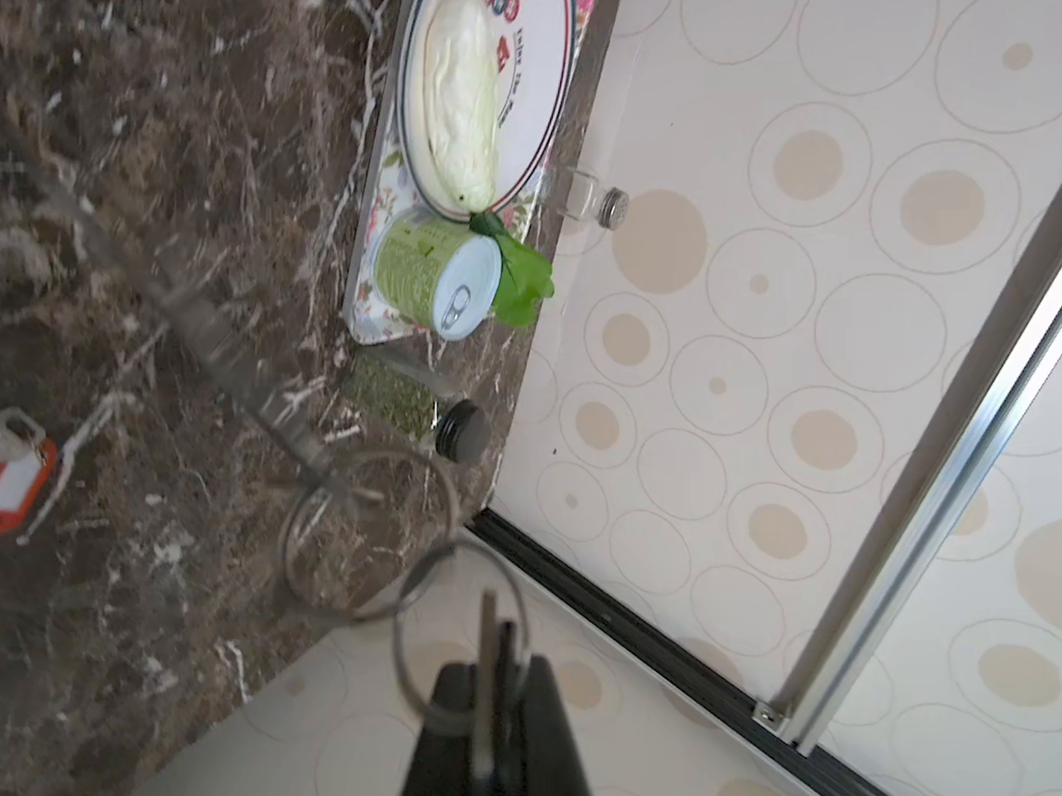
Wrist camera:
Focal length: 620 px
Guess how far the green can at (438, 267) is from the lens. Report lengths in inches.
Looks like 16.3 inches.
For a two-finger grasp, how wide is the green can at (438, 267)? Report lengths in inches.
Maybe 3.6 inches.
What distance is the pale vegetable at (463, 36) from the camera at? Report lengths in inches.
Estimated at 14.4 inches.
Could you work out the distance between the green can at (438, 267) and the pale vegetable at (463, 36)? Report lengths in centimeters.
Around 13.2 centimeters, point to point.
